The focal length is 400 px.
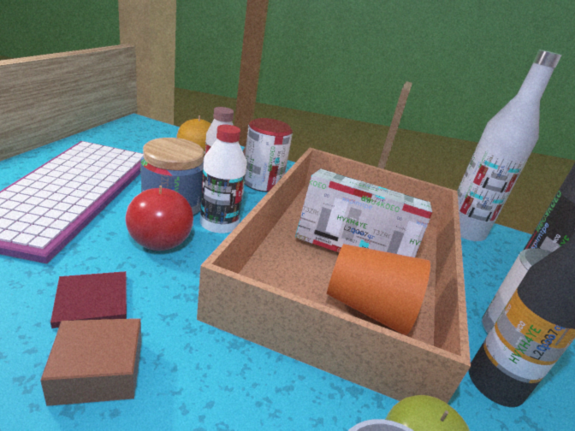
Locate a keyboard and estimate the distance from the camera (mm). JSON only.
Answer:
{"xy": [45, 204], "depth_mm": 530}

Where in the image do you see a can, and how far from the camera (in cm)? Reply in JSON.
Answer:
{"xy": [266, 153], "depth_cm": 65.4}

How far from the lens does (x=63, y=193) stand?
1.835 feet

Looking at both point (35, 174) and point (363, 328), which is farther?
point (35, 174)

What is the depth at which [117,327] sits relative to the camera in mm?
362

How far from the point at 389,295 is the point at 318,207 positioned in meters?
0.173

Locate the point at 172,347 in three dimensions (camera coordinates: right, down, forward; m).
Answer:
(-0.113, 0.130, 0.395)

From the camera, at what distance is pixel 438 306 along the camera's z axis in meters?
0.489

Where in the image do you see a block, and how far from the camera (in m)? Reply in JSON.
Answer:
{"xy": [92, 362], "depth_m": 0.328}

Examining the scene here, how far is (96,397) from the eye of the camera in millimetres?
333

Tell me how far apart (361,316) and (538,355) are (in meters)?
0.180

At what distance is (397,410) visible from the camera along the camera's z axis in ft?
1.047

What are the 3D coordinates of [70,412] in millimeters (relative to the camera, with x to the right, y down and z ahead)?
(-175, 160, 327)

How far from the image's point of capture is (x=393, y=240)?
1.731ft

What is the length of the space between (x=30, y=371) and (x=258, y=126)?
445mm

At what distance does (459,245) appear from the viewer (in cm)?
50.7

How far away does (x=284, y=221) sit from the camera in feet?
2.040

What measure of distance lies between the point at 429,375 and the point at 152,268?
0.327m

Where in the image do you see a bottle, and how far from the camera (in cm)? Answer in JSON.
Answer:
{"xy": [503, 152], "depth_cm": 59.6}

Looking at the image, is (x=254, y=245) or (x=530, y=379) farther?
(x=254, y=245)

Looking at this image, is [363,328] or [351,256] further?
[351,256]
